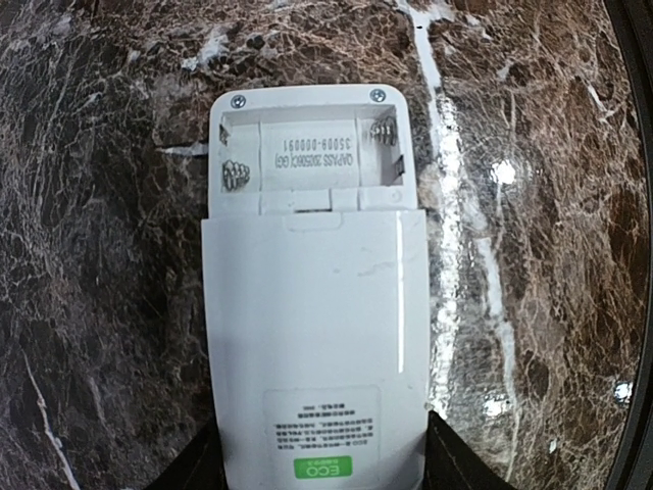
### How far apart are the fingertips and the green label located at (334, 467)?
Roughly 1.5 centimetres.

